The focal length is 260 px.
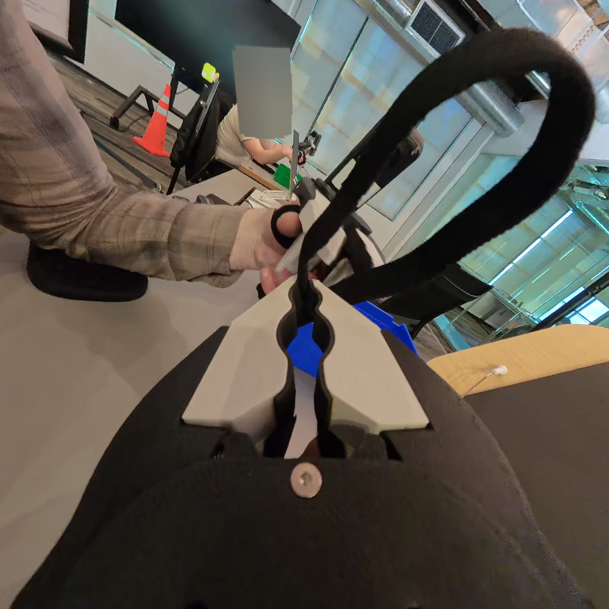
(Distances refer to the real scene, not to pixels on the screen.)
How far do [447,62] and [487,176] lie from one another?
225.39 inches

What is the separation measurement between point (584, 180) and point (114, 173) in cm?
582.3

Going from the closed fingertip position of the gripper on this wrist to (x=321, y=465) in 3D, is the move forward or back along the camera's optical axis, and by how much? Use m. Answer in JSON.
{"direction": "back", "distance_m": 0.101}

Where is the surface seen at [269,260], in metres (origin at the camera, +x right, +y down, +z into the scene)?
(-0.038, -0.048, 0.277)

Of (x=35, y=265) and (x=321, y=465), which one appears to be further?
(x=35, y=265)

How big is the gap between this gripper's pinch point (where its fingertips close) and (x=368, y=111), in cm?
523.8

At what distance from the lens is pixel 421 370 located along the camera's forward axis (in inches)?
3.08

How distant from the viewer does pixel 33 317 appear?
0.912 feet

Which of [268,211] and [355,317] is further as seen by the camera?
[268,211]

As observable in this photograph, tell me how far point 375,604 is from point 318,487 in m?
0.02

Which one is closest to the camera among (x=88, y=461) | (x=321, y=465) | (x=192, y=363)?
(x=321, y=465)

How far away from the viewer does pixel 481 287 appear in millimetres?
1227

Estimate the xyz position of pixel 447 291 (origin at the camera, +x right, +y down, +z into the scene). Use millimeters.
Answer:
(645, -56, 1150)

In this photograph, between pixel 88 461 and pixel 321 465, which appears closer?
pixel 321 465

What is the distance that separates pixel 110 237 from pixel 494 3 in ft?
12.09

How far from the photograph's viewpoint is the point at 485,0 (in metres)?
2.24

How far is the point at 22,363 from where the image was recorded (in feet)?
0.79

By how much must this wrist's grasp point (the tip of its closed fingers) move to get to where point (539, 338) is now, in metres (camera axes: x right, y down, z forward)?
(0.272, 0.054, 0.144)

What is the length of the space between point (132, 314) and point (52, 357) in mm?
99

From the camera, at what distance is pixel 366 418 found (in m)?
0.07

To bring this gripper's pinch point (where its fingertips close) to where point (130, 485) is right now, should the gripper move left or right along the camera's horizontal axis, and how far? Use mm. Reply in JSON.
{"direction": "left", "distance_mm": 36}

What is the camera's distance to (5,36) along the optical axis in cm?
19.5

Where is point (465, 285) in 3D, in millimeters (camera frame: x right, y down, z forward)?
(726, -87, 1153)

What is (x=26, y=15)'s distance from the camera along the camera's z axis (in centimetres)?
41.5

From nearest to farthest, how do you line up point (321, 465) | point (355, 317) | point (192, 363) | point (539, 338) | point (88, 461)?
point (321, 465), point (192, 363), point (355, 317), point (88, 461), point (539, 338)

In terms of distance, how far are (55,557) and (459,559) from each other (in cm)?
6.7

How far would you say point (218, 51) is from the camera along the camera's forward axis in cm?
271.3
